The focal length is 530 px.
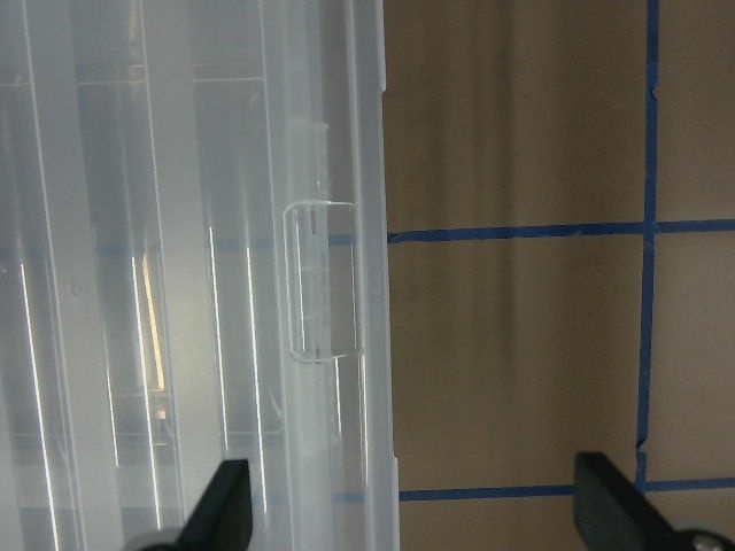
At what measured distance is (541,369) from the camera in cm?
47.5

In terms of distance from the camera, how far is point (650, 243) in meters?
0.460

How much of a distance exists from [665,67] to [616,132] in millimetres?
65

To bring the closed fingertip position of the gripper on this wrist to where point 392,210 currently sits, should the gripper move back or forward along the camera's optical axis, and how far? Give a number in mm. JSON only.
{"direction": "forward", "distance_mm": 298}

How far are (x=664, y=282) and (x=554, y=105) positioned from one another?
0.596 feet

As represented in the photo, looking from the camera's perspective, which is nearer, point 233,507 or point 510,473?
point 233,507

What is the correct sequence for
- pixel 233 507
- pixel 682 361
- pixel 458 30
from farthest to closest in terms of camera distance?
pixel 682 361 > pixel 458 30 > pixel 233 507

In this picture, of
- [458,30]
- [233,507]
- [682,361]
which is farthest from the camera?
[682,361]

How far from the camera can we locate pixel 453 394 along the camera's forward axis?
0.478 m

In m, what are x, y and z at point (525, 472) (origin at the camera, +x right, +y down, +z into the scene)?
(0.142, 0.180, 0.488)

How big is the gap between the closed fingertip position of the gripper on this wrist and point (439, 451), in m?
0.345

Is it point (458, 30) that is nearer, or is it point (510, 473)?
point (458, 30)

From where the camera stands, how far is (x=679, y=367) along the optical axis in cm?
47.4

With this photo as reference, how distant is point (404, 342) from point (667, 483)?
10.94 inches

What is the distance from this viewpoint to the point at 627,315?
0.468 meters

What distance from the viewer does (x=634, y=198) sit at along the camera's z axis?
1.493 ft

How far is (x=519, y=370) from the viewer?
0.475 metres

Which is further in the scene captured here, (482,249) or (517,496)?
(517,496)

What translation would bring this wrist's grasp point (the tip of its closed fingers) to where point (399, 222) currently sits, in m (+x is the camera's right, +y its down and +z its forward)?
(0.013, -0.104, 0.299)

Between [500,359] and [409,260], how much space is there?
0.121 metres

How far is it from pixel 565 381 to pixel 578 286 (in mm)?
86

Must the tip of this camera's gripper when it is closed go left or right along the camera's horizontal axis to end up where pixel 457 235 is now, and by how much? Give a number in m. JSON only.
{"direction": "right", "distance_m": 0.064}

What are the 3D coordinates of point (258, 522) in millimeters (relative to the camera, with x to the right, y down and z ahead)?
(-89, 199, 429)

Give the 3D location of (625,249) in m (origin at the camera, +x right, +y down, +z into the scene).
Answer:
(0.220, -0.022, 0.461)

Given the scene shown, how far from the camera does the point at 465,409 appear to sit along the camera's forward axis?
0.480m

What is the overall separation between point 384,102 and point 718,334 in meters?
0.356

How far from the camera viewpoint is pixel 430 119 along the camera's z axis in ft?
1.467
